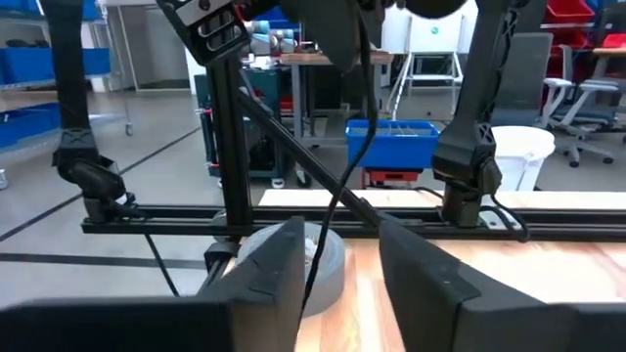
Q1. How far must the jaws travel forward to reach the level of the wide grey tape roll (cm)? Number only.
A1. 19.7

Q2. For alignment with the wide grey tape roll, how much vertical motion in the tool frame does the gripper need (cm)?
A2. 19.3 down

